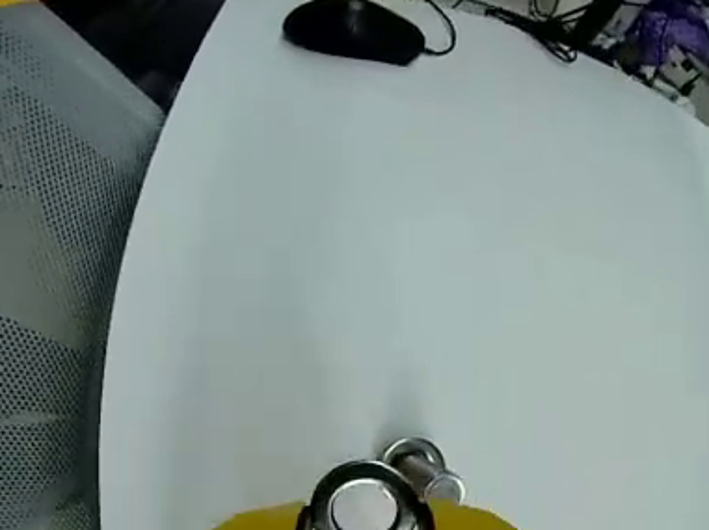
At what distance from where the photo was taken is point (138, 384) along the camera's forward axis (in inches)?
7.52

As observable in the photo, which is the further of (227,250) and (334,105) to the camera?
(334,105)

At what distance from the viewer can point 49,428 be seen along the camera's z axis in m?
0.18

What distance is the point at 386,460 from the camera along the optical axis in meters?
0.18

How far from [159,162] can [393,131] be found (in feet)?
0.53

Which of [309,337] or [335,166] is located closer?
[309,337]

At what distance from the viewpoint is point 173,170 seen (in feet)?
0.78

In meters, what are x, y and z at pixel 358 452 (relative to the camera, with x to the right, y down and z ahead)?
(0.002, 0.100, 0.193)

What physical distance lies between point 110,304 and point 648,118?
550mm

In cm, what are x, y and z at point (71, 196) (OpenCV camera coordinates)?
(-17.4, -5.1, 19.6)

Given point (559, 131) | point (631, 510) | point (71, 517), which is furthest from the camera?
point (559, 131)

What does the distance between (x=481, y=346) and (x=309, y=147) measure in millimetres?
167

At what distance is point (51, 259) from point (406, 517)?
0.769 feet

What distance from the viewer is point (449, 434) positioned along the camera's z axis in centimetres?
20.1

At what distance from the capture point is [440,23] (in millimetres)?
324

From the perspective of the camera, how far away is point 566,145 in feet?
0.94

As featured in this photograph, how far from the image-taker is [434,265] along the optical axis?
234 mm

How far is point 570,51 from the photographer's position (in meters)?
0.34

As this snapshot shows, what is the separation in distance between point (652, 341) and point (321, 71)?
330 mm

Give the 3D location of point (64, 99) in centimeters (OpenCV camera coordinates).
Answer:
(-17.3, -11.1, 17.6)

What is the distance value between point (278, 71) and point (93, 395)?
0.27m

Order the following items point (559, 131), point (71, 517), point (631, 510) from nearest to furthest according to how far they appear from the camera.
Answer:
point (71, 517) → point (631, 510) → point (559, 131)

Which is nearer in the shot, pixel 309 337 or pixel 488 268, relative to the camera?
pixel 309 337
